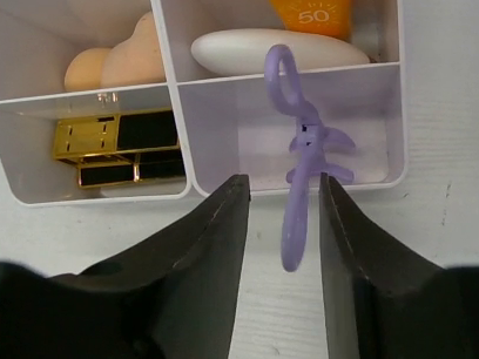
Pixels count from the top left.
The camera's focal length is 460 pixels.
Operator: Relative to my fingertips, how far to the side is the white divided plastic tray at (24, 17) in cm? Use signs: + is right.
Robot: -13.3
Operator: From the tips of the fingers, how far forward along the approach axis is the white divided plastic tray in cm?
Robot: 10.7
